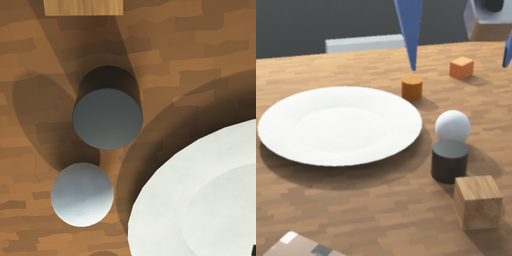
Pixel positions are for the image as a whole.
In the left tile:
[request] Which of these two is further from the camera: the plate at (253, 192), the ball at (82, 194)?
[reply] plate
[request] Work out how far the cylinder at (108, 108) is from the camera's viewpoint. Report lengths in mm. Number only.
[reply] 183
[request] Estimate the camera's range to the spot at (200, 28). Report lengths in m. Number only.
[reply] 0.196
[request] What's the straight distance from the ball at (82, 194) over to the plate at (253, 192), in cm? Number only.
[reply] 13.4
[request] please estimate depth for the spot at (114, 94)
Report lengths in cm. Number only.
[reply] 17.9
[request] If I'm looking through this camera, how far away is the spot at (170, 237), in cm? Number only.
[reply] 27.5
